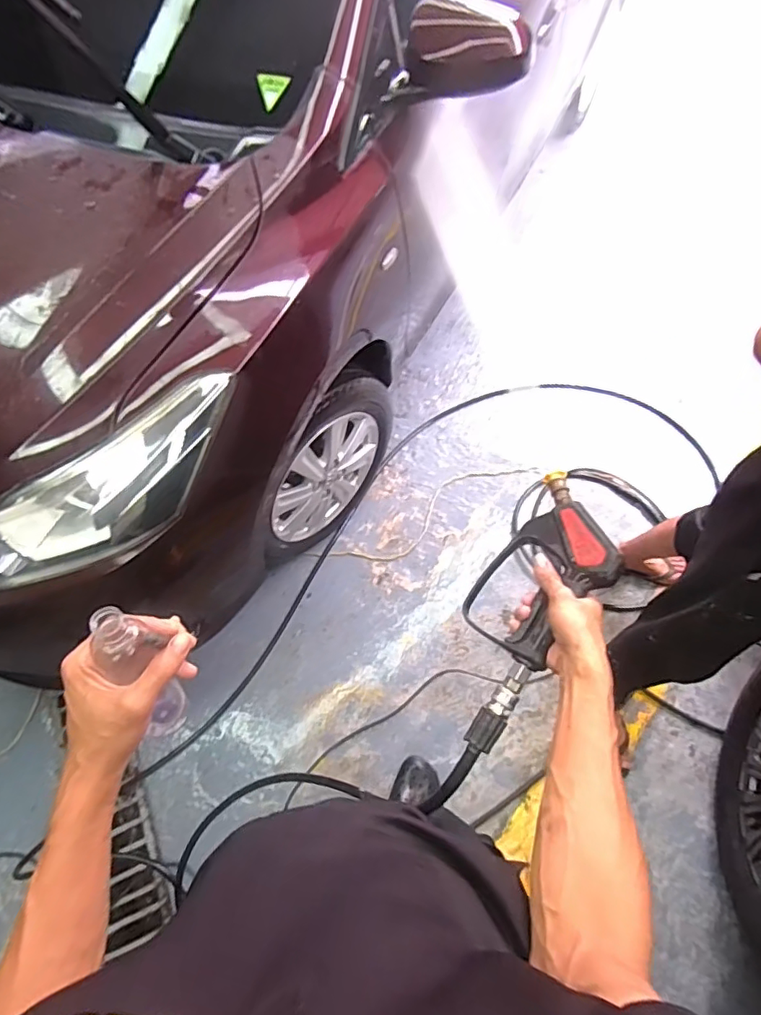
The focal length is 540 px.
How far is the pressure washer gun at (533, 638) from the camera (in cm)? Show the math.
Endpoints: (603, 530), (465, 738)
Physical size: about 29.6 cm
Apparent size = sqrt((603 - 465)^2 + (738 - 530)^2) = 250 px
Depth = focal length * physical size / apparent size = 540 * 29.6 / 250 = 63.9 cm
